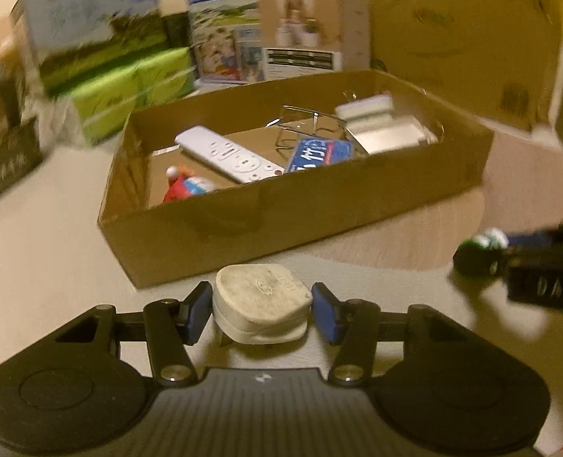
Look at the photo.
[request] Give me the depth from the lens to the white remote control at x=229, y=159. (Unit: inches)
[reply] The white remote control at x=229, y=159 is at a depth of 11.0 inches.
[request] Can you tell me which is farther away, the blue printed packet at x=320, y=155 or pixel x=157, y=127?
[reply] Of the blue printed packet at x=320, y=155 and pixel x=157, y=127, the more remote from the camera is pixel x=157, y=127.
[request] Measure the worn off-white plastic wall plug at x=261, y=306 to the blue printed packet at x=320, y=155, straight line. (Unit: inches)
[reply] The blue printed packet at x=320, y=155 lies at a distance from the worn off-white plastic wall plug at x=261, y=306 of about 6.1 inches.
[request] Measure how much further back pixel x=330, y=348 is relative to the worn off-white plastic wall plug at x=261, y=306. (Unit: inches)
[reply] From the viewpoint, pixel x=330, y=348 is farther than the worn off-white plastic wall plug at x=261, y=306 by approximately 1.0 inches.
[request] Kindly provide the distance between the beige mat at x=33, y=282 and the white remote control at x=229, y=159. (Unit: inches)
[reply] A string stretched from the beige mat at x=33, y=282 to the white remote control at x=229, y=159 would measure 8.8 inches.
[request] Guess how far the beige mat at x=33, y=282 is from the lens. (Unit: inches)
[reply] Measured from the camera, the beige mat at x=33, y=282 is 7.4 inches away.
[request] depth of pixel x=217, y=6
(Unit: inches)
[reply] From where the picture was taken, pixel x=217, y=6 is about 16.9 inches away.
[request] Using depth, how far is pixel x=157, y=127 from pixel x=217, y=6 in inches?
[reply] The actual distance between pixel x=157, y=127 and pixel x=217, y=6 is close to 12.6 inches.
